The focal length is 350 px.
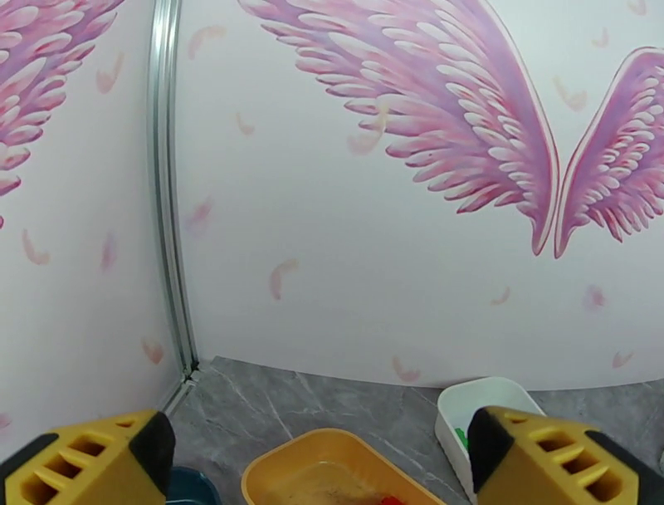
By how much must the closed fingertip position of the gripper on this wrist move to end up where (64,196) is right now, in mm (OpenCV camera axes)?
(-311, -125, 231)

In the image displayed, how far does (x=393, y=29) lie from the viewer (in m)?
0.38

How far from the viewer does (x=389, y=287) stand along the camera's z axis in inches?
20.36

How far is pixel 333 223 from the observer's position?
1.635 ft

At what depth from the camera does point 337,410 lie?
0.52m

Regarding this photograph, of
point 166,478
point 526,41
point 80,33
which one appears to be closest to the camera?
point 166,478

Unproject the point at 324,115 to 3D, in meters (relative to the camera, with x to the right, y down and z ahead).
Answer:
(0.002, -0.196, 0.446)

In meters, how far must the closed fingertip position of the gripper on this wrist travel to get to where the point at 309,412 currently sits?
0.46

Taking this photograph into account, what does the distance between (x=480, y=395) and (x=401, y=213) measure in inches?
12.67

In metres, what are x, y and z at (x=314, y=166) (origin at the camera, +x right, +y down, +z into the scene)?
(-0.011, -0.130, 0.474)

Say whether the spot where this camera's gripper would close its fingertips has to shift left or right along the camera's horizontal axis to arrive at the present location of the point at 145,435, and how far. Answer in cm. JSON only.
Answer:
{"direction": "left", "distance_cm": 4.9}

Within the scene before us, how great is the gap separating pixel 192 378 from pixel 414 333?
40.2 centimetres

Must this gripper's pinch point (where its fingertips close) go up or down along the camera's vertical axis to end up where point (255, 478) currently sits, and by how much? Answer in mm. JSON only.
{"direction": "down", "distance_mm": 204}

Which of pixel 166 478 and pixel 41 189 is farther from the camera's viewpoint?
pixel 41 189

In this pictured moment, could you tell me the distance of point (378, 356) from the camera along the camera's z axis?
56.3cm

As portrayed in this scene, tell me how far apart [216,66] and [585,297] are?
0.70 metres

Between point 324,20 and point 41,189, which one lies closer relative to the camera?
point 41,189

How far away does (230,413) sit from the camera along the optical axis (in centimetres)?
49.6

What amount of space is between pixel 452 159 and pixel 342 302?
269 mm

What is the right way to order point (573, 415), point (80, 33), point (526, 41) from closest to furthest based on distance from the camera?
point (80, 33) < point (526, 41) < point (573, 415)

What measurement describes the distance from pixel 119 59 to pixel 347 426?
63.5 cm

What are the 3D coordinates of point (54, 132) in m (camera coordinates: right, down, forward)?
(-0.308, -0.147, 0.283)

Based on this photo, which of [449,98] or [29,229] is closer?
[29,229]

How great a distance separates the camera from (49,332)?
0.31 meters

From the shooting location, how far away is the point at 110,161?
40.0cm

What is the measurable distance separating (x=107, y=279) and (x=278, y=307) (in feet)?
0.91

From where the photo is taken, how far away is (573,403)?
485mm
